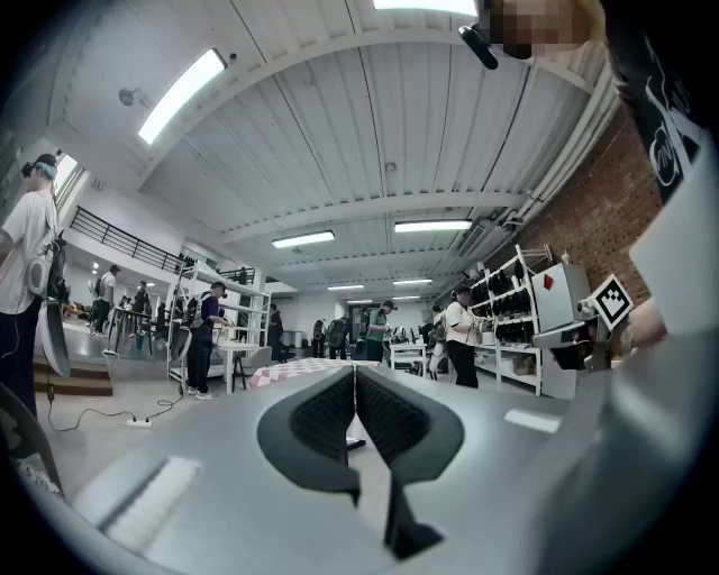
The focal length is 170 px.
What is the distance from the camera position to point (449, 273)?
16.892 ft

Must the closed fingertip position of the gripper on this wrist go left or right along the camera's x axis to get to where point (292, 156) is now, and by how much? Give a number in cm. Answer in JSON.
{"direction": "left", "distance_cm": 73.3}

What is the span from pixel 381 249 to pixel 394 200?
1770 mm

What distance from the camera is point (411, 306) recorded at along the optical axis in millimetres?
5704

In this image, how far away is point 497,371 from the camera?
217.2 centimetres

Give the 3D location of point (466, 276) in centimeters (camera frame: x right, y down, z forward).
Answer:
(280.6, -13.3, 375.4)

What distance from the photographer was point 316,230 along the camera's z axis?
126.71 inches

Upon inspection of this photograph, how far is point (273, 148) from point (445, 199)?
2386 mm

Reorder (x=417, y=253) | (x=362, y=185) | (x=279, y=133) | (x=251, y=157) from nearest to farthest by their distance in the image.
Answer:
(x=279, y=133) → (x=251, y=157) → (x=362, y=185) → (x=417, y=253)

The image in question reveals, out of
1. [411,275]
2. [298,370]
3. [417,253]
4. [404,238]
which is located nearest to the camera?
[298,370]

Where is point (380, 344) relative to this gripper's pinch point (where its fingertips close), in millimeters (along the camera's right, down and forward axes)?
(471, 1092, 2866)

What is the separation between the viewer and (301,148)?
157.5 centimetres

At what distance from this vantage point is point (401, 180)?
2.042 meters

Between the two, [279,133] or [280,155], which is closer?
[279,133]

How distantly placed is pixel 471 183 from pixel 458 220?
0.583 metres

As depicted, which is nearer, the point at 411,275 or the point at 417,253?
the point at 417,253

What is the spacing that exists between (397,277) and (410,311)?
135.8cm

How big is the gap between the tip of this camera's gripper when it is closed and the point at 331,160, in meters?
2.247

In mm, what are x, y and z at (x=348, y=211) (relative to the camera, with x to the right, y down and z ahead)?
(-82, -1083, 2473)

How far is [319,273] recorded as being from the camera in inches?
200.45

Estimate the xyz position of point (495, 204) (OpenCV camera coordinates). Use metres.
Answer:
(2.175, -1.188, 2.007)

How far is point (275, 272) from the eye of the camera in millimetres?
4862

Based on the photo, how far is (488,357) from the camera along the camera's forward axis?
8.222ft

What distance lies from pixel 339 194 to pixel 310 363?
2.225m

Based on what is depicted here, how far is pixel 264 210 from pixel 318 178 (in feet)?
3.868

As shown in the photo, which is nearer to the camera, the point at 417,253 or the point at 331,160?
the point at 331,160

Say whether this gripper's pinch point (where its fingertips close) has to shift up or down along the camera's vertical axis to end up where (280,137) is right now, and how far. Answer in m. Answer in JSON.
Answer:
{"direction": "up", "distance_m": 1.614}
